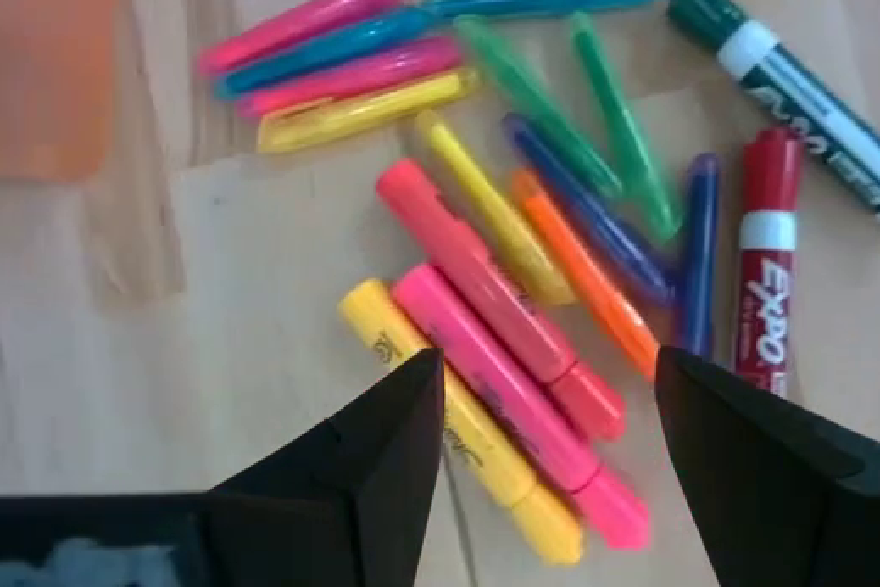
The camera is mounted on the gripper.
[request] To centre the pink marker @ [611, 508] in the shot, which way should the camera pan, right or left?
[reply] right
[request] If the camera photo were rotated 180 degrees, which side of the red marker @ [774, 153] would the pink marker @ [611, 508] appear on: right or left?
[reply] right
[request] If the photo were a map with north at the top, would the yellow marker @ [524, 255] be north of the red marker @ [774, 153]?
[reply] no
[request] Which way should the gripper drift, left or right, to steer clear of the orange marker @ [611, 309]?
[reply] left
